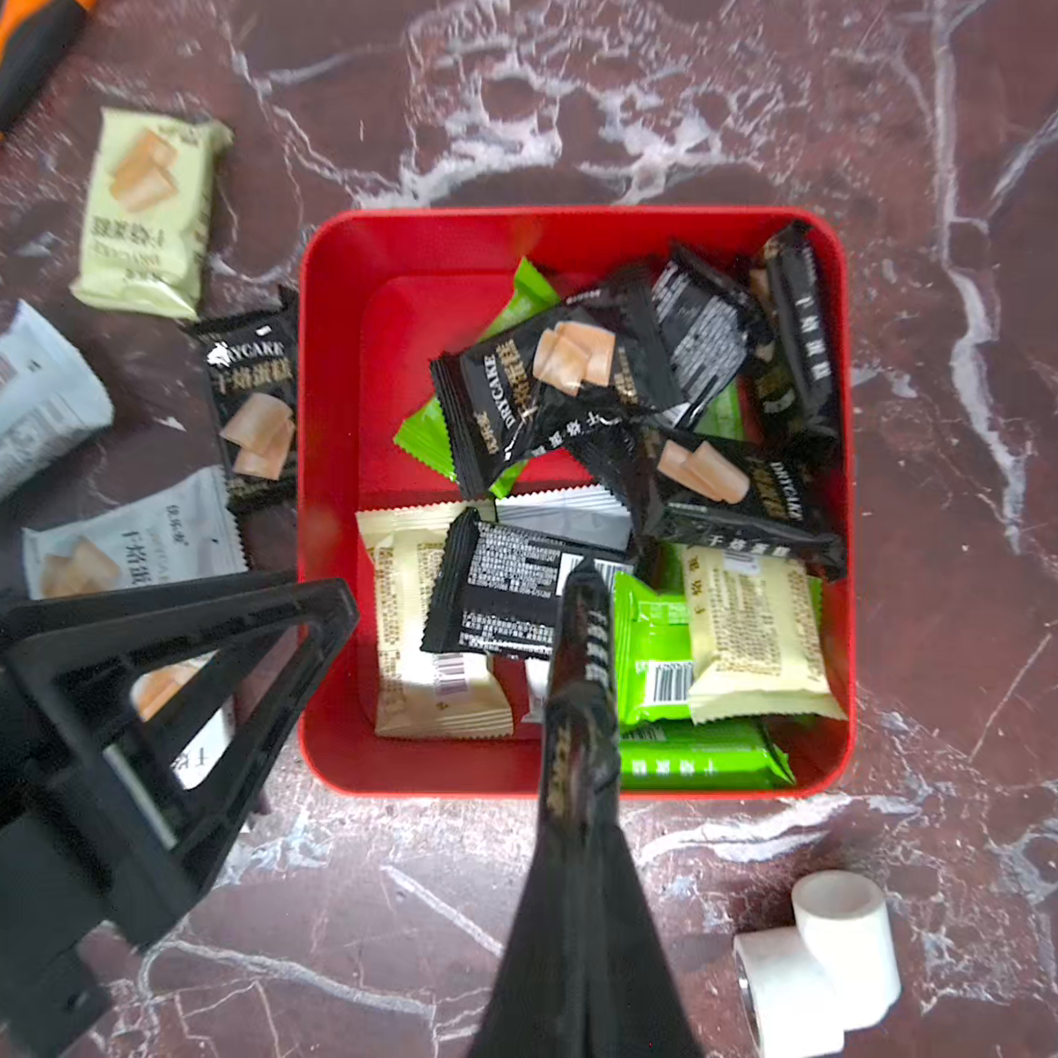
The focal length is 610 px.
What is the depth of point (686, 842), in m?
0.258
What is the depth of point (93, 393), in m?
0.254
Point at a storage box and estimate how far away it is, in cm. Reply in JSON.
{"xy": [405, 279], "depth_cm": 26.3}
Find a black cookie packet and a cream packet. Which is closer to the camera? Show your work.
Black cookie packet: pixel (569, 374), depth: about 22.2 cm
Cream packet: pixel (151, 188), depth: about 25.2 cm
Depths: 22.2 < 25.2
Answer: black cookie packet
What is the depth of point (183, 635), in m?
0.149
